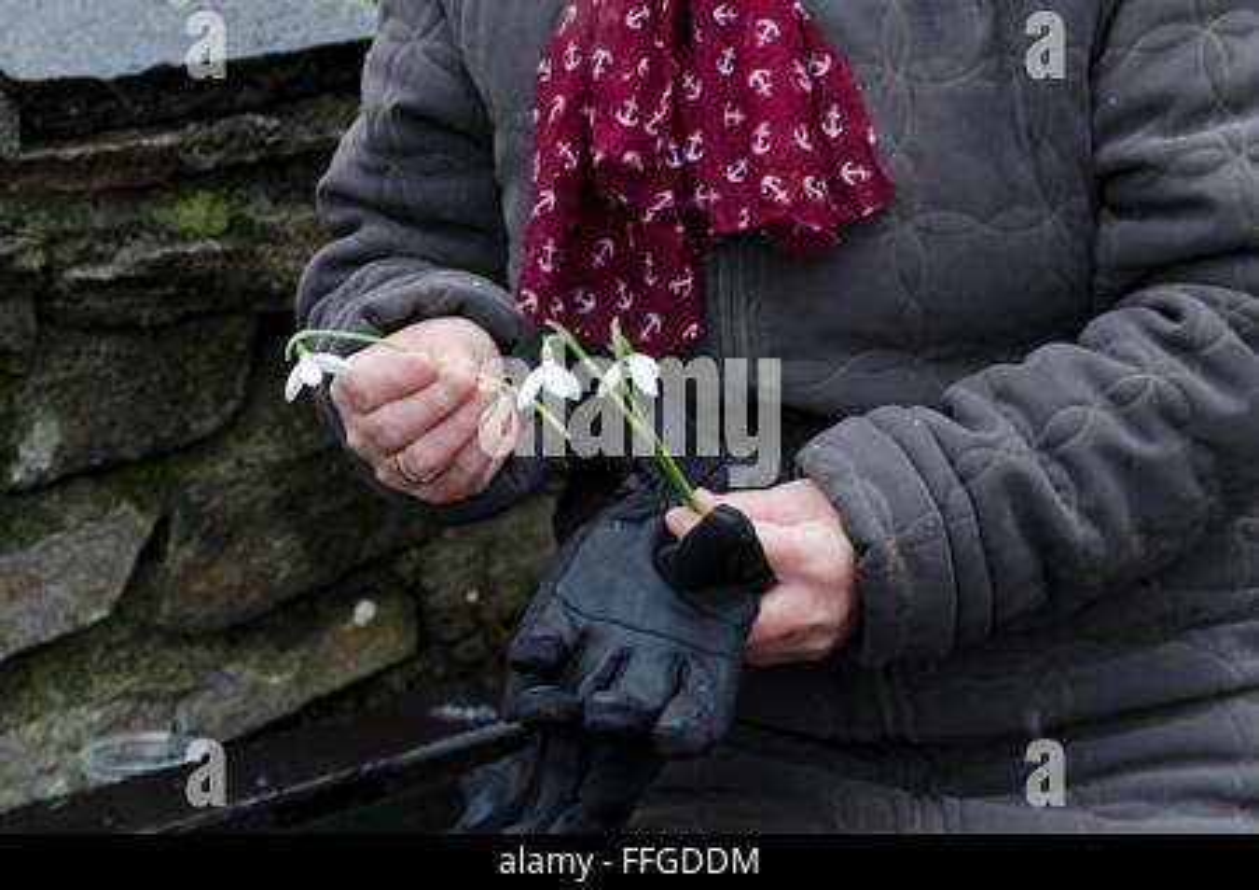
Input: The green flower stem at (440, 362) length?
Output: approx. 0.15 meters
